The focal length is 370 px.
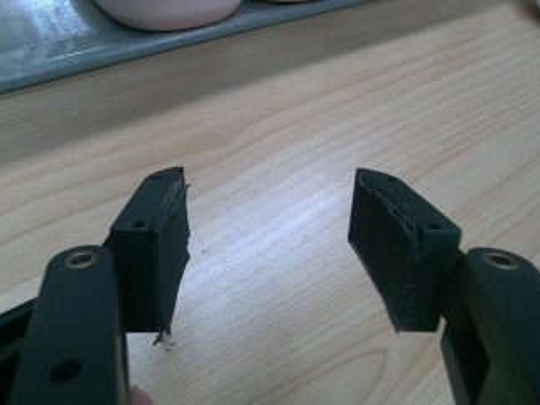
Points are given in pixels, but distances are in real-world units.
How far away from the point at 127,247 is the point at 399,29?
11.29 inches

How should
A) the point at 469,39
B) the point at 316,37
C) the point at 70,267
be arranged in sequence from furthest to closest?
the point at 469,39
the point at 316,37
the point at 70,267

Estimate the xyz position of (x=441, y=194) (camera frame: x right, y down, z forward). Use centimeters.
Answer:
(9.3, -0.4, 20.7)

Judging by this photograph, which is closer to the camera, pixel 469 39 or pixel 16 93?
pixel 16 93

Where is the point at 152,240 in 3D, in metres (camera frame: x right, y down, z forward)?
(-0.025, 0.008, 0.075)

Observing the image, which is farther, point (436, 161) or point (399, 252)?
point (436, 161)

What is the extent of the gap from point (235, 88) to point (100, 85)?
75mm

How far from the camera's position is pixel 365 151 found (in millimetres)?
211

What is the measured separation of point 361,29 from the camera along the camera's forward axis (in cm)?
27.6

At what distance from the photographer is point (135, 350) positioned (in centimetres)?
13.0

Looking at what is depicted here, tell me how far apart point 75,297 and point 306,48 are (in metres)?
0.231

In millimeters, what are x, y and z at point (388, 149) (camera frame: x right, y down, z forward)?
(68, -31, 216)

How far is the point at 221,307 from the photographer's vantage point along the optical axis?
146mm

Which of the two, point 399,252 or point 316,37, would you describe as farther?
point 316,37

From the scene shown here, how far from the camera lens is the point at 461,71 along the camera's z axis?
27.5cm

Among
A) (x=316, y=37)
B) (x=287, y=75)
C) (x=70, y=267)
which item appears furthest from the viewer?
(x=316, y=37)

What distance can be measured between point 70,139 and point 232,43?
0.121 metres

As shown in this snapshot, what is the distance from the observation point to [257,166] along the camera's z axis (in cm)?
18.7

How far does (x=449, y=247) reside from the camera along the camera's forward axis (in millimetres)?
79

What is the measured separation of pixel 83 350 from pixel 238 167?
5.47 inches

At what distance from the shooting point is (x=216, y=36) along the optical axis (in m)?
0.230

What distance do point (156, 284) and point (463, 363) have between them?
0.062 metres

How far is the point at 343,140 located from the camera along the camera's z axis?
0.211 m
